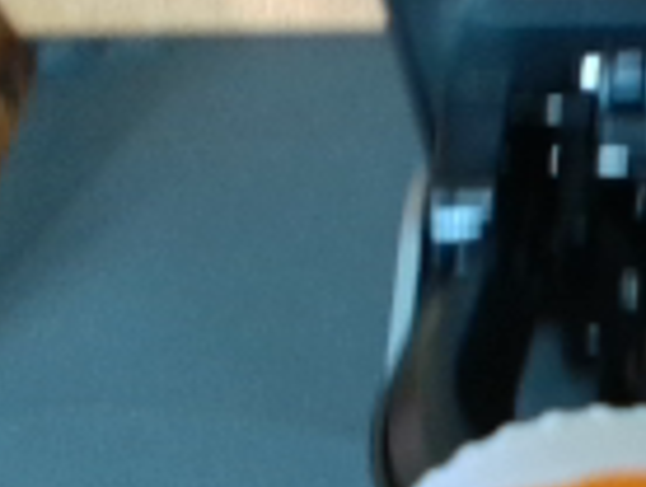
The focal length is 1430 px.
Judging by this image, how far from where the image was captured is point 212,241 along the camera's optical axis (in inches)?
23.74

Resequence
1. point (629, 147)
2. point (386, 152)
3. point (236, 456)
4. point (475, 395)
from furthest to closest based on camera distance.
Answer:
point (386, 152) > point (236, 456) > point (629, 147) > point (475, 395)

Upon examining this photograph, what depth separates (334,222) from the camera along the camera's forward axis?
0.590 meters

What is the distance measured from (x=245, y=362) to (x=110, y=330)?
6.3 centimetres

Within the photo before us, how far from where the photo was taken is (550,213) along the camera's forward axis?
24.2 cm

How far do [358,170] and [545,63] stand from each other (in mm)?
371

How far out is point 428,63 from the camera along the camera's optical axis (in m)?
0.235

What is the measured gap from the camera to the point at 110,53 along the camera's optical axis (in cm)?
68.9

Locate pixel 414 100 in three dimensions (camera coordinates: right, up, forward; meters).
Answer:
(0.015, 0.024, 0.244)

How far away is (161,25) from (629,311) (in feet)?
1.564

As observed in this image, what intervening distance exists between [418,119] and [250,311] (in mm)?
336

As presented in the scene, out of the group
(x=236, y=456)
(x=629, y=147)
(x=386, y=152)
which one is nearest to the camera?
(x=629, y=147)

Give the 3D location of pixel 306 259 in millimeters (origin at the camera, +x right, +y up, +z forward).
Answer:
(-7, -7, 584)

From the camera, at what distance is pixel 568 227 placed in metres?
0.241

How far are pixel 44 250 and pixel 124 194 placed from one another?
4.1 cm

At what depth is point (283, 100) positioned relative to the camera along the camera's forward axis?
0.638 metres

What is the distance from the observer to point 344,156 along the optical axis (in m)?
0.609

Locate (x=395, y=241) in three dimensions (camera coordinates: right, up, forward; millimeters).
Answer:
(29, 1, 575)

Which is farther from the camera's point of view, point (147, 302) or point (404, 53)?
point (147, 302)

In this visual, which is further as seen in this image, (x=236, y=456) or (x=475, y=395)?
(x=236, y=456)

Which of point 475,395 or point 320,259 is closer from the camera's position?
point 475,395

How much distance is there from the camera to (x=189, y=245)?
60.6cm

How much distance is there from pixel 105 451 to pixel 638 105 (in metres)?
0.369
